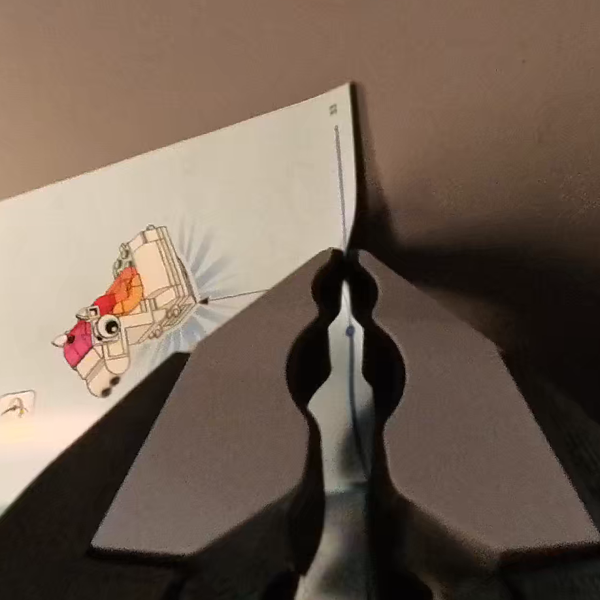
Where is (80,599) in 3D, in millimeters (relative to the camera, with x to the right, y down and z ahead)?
(-24, 34, 62)

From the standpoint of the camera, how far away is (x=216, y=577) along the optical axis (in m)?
0.063

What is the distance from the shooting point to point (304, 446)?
7.8 centimetres

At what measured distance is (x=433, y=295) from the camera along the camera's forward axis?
5.57 inches

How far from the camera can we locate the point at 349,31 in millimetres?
175

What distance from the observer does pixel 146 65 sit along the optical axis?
0.214 metres

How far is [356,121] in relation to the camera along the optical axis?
165 mm

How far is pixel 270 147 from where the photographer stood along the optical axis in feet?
0.578

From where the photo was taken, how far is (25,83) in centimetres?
24.5

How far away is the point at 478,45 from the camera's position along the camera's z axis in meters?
0.153
